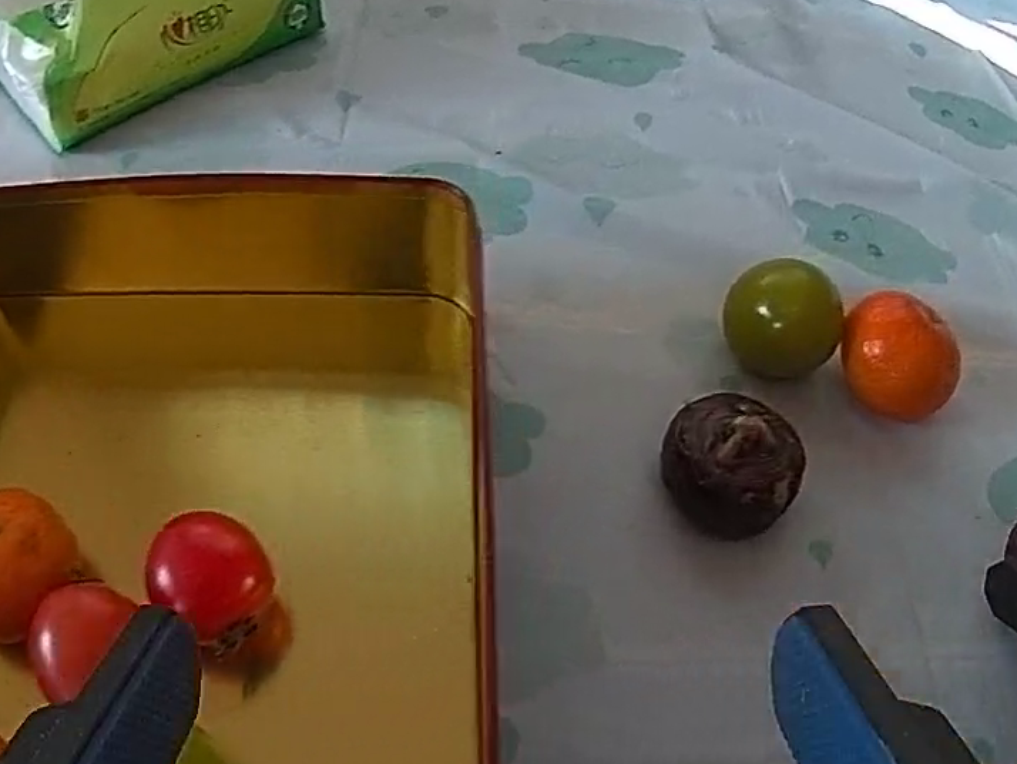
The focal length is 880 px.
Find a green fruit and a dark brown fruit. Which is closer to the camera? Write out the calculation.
Green fruit: pixel (781, 314), depth ~ 24.2 cm
Dark brown fruit: pixel (734, 462), depth ~ 21.7 cm
Depths: 21.7 < 24.2
Closer to the camera: dark brown fruit
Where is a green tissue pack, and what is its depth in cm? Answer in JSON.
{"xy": [150, 10], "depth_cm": 30.3}
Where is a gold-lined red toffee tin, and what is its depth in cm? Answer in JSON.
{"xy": [210, 240], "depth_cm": 25.0}
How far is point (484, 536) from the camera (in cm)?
17.2
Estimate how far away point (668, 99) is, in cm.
35.1
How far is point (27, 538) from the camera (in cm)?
18.5
